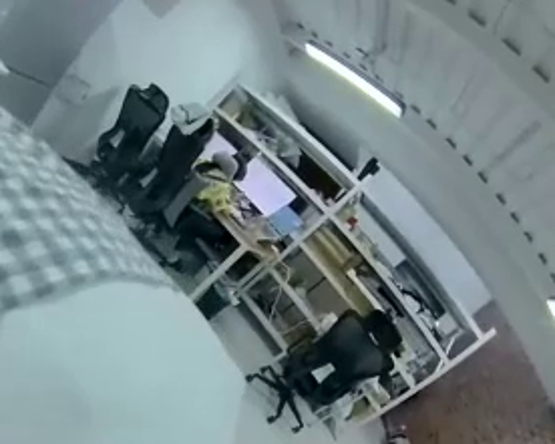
Which one is more distant from the lens: the spot at (x=272, y=115) or the spot at (x=346, y=436)?
The spot at (x=272, y=115).
Compare the depth of the spot at (x=288, y=408) and the spot at (x=364, y=250). Which is farther?
The spot at (x=364, y=250).
Give me the range from the camera to the spot at (x=375, y=280).
About 10.8 feet.
How far away from the viewer does the spot at (x=330, y=248) sit?
About 9.9 feet.
Camera distance of the spot at (x=284, y=384)?
About 7.2 feet.
Say how far the spot at (x=284, y=384) is from the spot at (x=346, y=436).
About 4.7 feet.
Now find how far the spot at (x=364, y=250) is from the spot at (x=375, y=280).
About 1.7 feet.
